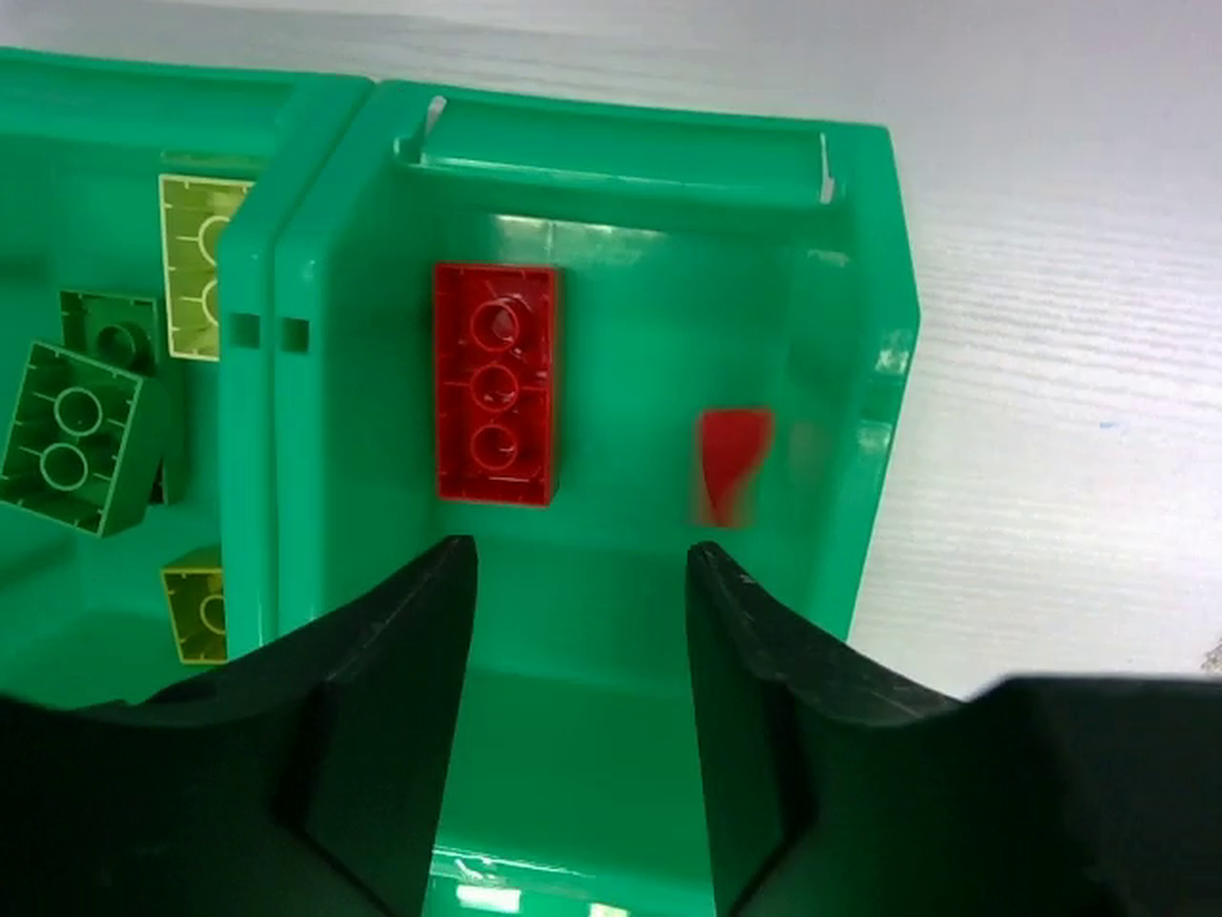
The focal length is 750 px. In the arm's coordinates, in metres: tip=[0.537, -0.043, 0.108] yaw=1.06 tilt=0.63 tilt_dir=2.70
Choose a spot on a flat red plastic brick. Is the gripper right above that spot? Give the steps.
Flat red plastic brick: pixel (495, 383)
Where the gripper would land: (600, 463)
Gap right in the image: about -0.026 m
Gap up in the image: about 0.027 m
Image right, in the arm's axes = (cos(yaw), sin(yaw)) = (cos(1.06), sin(1.06)) = (0.489, 0.872)
Image up, in the arm's axes = (-sin(yaw), cos(yaw)) = (-0.872, 0.489)
Move = gap right * image right + gap up * image up = -0.026 * (0.489, 0.872) + 0.027 * (-0.872, 0.489) = (-0.036, -0.009) m
Goal = tip + move = (0.537, -0.043) + (-0.036, -0.009) = (0.501, -0.052) m
Distance to move = sqrt((-0.036)^2 + (-0.009)^2) = 0.037 m
Lined up (within 0.02 m)? 0.037 >= 0.02, so no
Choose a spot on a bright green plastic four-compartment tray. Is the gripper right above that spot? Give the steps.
Bright green plastic four-compartment tray: pixel (869, 287)
Where the gripper would land: (600, 463)
Gap right in the image: about 0.054 m
Gap up in the image: about 0.052 m
Image right, in the arm's axes = (cos(yaw), sin(yaw)) = (cos(1.06), sin(1.06)) = (0.489, 0.872)
Image up, in the arm's axes = (-sin(yaw), cos(yaw)) = (-0.872, 0.489)
Move = gap right * image right + gap up * image up = 0.054 * (0.489, 0.872) + 0.052 * (-0.872, 0.489) = (-0.019, 0.073) m
Goal = tip + move = (0.537, -0.043) + (-0.019, 0.073) = (0.518, 0.030) m
Distance to move = sqrt((-0.019)^2 + 0.073^2) = 0.075 m
Lined up (within 0.02 m)? 0.075 >= 0.02, so no
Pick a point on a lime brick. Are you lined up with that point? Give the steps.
Lime brick: pixel (191, 268)
Where the gripper would land: (600, 463)
Gap right in the image: about -0.108 m
Gap up in the image: about 0.056 m
Image right, in the arm's axes = (cos(yaw), sin(yaw)) = (cos(1.06), sin(1.06)) = (0.489, 0.872)
Image up, in the arm's axes = (-sin(yaw), cos(yaw)) = (-0.872, 0.489)
Move = gap right * image right + gap up * image up = -0.108 * (0.489, 0.872) + 0.056 * (-0.872, 0.489) = (-0.102, -0.067) m
Goal = tip + move = (0.537, -0.043) + (-0.102, -0.067) = (0.435, -0.110) m
Distance to move = sqrt((-0.102)^2 + (-0.067)^2) = 0.122 m
Lined up (within 0.02 m)? 0.122 >= 0.02, so no
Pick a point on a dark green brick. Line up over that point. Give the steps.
Dark green brick: pixel (77, 436)
Where the gripper would land: (600, 463)
Gap right in the image: about -0.141 m
Gap up in the image: about 0.013 m
Image right, in the arm's axes = (cos(yaw), sin(yaw)) = (cos(1.06), sin(1.06)) = (0.489, 0.872)
Image up, in the arm's axes = (-sin(yaw), cos(yaw)) = (-0.872, 0.489)
Move = gap right * image right + gap up * image up = -0.141 * (0.489, 0.872) + 0.013 * (-0.872, 0.489) = (-0.080, -0.117) m
Goal = tip + move = (0.537, -0.043) + (-0.080, -0.117) = (0.457, -0.160) m
Distance to move = sqrt((-0.080)^2 + (-0.117)^2) = 0.142 m
Already lined up (within 0.02 m)? 0.142 >= 0.02, so no
